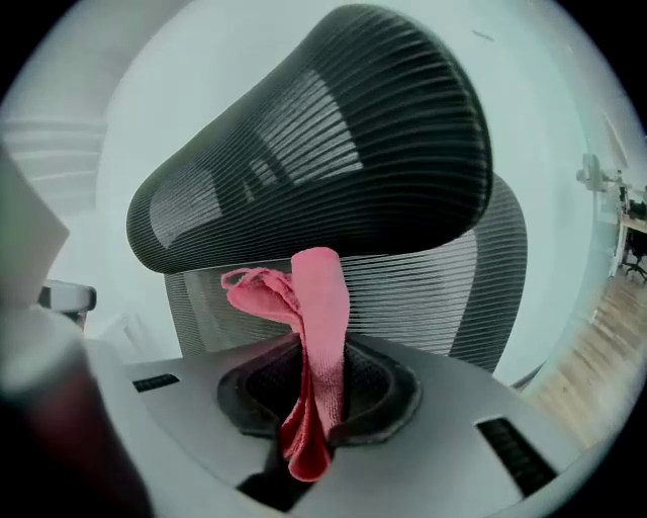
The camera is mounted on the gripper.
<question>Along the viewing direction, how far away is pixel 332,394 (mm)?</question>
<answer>79 mm.</answer>
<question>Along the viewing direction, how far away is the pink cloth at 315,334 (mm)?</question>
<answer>80 mm.</answer>
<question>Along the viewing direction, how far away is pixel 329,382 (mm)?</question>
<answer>80 mm.</answer>
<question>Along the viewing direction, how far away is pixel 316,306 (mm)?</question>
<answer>84 mm.</answer>
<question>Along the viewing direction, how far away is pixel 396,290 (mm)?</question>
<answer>110 mm.</answer>
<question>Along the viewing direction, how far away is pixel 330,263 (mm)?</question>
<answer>91 mm.</answer>
